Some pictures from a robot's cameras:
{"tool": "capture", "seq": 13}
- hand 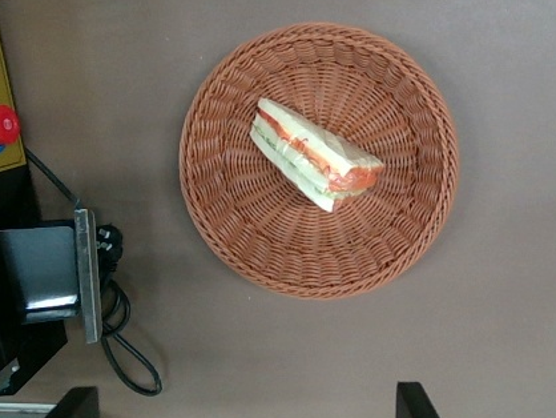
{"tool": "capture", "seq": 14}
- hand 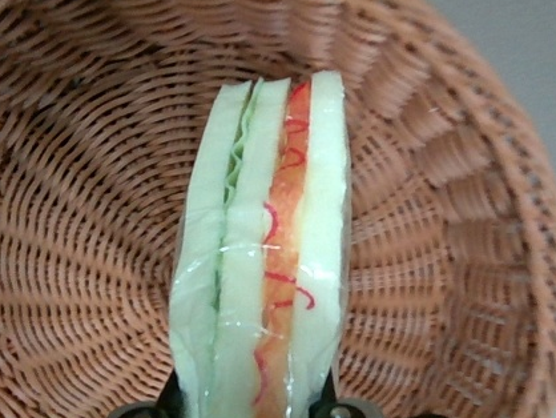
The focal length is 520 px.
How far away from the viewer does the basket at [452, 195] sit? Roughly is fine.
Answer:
22 centimetres
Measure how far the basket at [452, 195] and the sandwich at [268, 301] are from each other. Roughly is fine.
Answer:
12 centimetres
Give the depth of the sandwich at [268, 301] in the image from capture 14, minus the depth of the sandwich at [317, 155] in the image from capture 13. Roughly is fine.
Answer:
-35 centimetres
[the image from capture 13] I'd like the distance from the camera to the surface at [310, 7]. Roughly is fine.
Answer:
55 centimetres
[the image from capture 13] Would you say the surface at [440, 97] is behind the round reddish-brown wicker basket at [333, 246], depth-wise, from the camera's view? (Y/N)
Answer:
N
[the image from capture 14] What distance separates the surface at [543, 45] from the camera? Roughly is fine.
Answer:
23 centimetres
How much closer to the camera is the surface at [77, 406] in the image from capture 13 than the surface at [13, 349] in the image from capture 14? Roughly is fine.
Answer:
12 centimetres
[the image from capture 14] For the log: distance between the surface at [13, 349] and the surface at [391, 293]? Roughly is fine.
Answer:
18 centimetres
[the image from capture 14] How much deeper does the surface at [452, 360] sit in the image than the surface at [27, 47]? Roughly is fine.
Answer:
3 centimetres
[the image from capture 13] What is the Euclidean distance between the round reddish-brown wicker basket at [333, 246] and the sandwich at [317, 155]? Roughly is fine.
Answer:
15 centimetres
